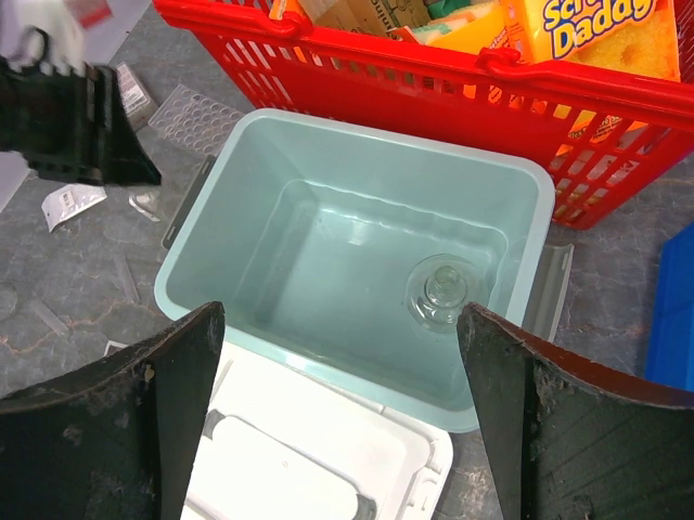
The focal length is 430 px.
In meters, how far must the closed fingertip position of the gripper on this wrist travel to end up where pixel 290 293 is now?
0.347

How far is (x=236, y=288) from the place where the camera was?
17.92 inches

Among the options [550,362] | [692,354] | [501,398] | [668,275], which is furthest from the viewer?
[668,275]

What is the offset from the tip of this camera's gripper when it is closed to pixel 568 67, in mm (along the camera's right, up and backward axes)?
(131, 129, -93)

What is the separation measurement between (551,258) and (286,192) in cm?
29.0

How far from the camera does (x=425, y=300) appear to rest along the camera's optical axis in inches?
15.68

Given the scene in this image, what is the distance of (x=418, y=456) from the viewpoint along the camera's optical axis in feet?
1.318

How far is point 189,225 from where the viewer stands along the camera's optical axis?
37.7 centimetres

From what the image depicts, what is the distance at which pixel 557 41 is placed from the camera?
30.7cm

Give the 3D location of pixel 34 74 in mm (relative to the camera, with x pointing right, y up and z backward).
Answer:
(-244, 147, -330)

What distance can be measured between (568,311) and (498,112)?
22.6cm

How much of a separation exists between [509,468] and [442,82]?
272 millimetres

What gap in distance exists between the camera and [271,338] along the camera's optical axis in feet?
1.541

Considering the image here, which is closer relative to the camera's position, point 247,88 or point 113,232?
point 247,88

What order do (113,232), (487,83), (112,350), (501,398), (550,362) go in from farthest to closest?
(113,232)
(112,350)
(487,83)
(501,398)
(550,362)

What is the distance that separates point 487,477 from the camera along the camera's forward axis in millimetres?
389

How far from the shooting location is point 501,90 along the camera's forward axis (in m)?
0.272

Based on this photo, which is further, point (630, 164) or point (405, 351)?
point (405, 351)

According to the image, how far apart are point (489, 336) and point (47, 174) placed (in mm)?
398

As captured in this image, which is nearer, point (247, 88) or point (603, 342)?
point (603, 342)

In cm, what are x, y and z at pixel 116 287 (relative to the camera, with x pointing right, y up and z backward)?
(-29.5, -3.4, -54.5)

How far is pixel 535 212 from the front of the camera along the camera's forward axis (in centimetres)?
31.7

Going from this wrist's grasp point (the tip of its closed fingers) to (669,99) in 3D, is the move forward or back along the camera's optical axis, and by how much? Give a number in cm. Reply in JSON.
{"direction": "forward", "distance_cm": 7.7}

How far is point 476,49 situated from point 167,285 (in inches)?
12.62

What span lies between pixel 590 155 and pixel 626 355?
0.206 metres

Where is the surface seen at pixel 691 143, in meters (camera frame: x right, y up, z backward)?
(0.218, 0.074, -0.265)

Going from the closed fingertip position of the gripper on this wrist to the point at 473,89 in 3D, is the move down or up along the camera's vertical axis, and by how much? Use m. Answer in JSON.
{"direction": "up", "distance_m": 0.144}
